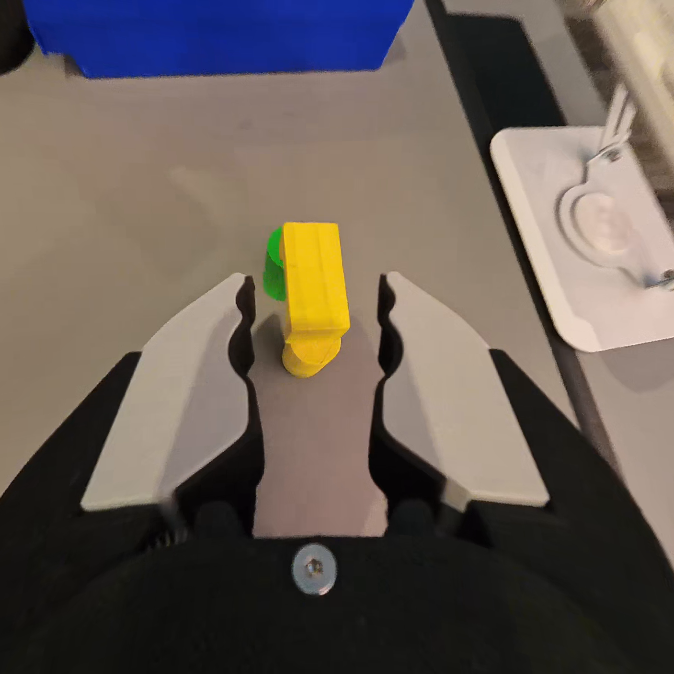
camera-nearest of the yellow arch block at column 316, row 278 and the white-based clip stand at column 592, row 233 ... The yellow arch block
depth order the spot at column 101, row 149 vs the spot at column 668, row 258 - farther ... The spot at column 668, row 258
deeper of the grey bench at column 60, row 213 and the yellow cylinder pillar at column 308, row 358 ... The grey bench
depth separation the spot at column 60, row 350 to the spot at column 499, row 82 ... 14.9 centimeters
